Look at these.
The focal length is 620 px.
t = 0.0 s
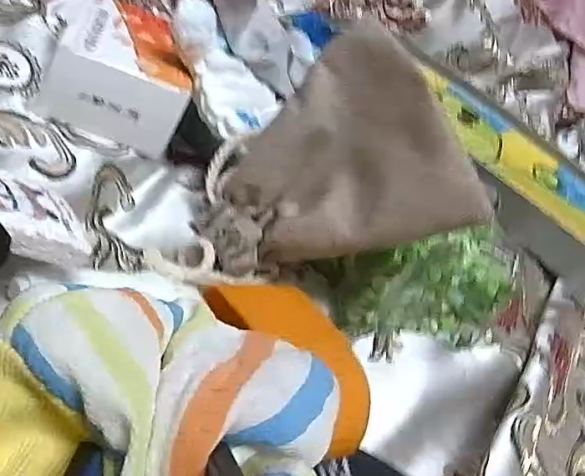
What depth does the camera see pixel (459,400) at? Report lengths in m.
0.312

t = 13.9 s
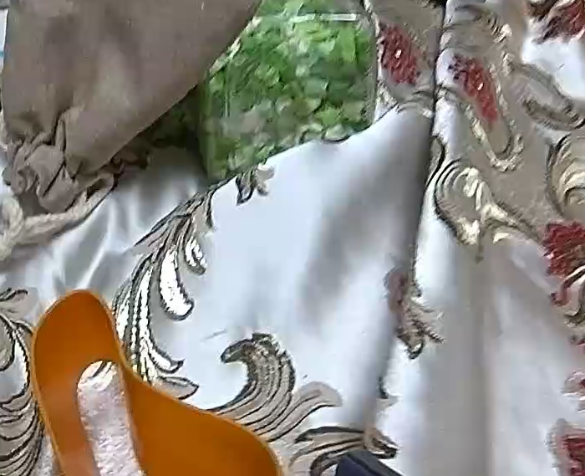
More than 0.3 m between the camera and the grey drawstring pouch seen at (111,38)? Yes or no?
No.

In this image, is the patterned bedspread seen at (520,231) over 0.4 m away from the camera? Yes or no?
No.

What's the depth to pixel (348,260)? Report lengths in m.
0.251

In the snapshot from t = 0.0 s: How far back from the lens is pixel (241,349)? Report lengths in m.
0.140

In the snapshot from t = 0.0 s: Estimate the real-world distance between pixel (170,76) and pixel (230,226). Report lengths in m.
0.093

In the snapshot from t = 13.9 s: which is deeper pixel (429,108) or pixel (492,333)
pixel (429,108)

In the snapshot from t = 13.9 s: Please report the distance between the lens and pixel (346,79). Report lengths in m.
0.289

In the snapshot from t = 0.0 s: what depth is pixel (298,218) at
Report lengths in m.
0.304

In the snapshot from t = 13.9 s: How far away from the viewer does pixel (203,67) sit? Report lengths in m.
0.227

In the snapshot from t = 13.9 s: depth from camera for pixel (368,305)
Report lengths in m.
0.237

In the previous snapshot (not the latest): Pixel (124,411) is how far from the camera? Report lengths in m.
0.119

